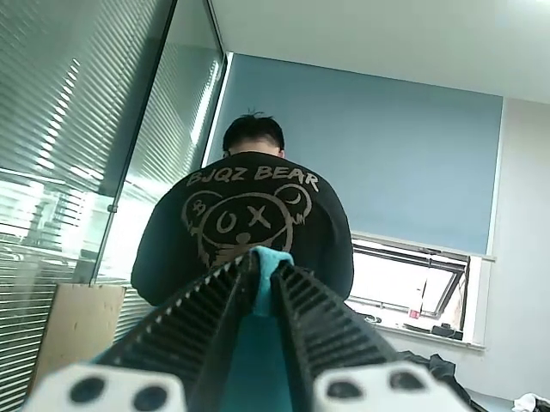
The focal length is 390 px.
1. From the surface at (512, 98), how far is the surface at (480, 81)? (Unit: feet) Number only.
0.9
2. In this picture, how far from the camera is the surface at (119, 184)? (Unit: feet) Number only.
4.8
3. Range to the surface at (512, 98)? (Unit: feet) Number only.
8.2
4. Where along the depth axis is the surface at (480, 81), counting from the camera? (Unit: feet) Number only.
7.8
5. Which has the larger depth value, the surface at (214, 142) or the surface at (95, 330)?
surface at (214, 142)
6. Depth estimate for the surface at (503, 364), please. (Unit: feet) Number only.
8.1
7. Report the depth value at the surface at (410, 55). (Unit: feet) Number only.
7.5
